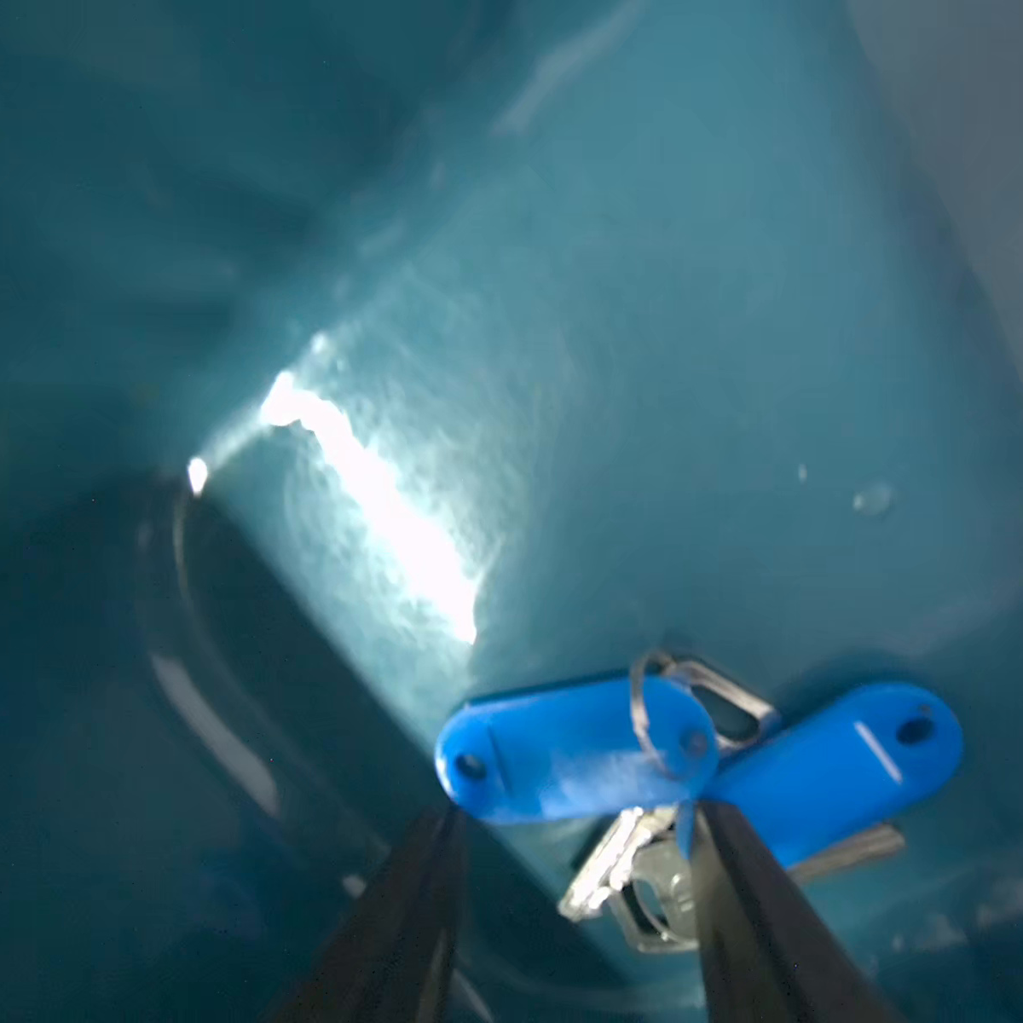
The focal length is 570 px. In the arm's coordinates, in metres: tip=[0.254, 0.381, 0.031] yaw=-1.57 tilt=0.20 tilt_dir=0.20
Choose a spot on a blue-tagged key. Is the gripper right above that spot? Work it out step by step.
Blue-tagged key: at (541, 754)
Going straight down, the gripper lands at: (586, 832)
Offset right in the picture ≈ -0.008 m
Offset up in the picture ≈ 0.013 m
Picture right, in the arm's axes = (cos(yaw), sin(yaw)) = (cos(-1.57), sin(-1.57)) = (0.001, -1.000)
Picture up, in the arm's axes = (-sin(yaw), cos(yaw)) = (1.000, 0.001)
Move = offset right × picture right + offset up × picture up = -0.008 × (0.001, -1.000) + 0.013 × (1.000, 0.001) = (0.013, 0.008) m
New position = tip + move = (0.254, 0.381) + (0.013, 0.008) = (0.267, 0.389) m
Distance to move = √(0.013² + 0.008²) = 0.015 m
Lined up (within 0.02 m)? 0.015 < 0.02, so yes
